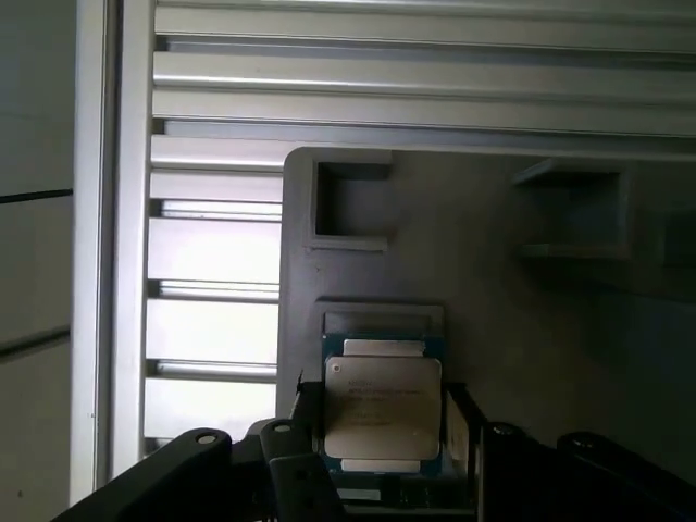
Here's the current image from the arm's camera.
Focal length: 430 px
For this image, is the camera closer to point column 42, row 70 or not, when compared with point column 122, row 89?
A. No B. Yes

A

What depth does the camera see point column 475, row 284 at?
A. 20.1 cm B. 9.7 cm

A

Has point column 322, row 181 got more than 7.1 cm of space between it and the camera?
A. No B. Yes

B

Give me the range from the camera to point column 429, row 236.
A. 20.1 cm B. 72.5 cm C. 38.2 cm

A

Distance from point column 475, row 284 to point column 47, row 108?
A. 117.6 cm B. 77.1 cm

A

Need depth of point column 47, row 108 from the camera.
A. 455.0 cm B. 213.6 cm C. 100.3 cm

C

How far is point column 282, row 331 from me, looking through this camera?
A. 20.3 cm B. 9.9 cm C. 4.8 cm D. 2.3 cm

A

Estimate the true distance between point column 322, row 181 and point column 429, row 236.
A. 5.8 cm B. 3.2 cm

A

